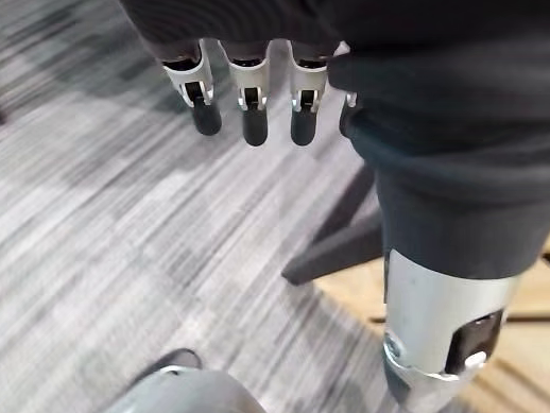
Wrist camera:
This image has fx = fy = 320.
Distance from the grey striped carpet floor at (79, 231) to the spot at (154, 51)? Give it in mm.
537
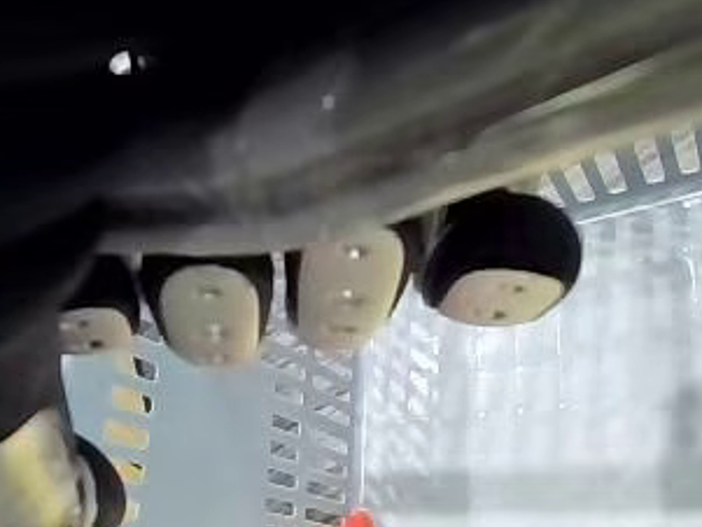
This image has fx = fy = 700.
Distance from the spot at (686, 197) to the spot at (469, 483)? Give it in mm.
157
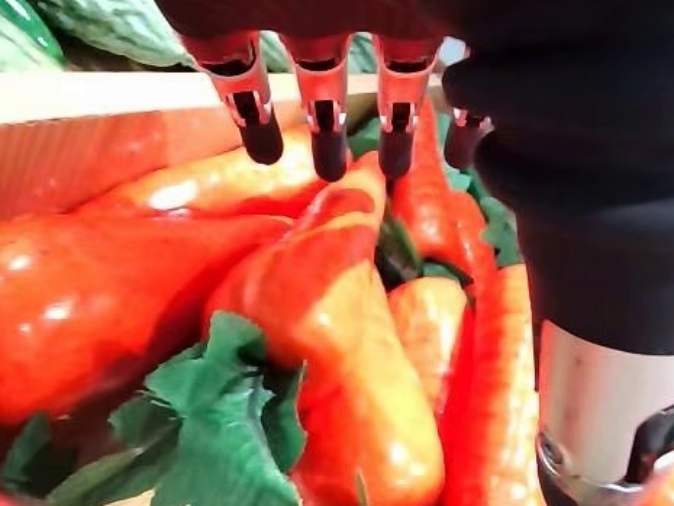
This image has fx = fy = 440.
Distance from the spot at (622, 29) to the fat carrot at (334, 338)? Give it in mm.
95
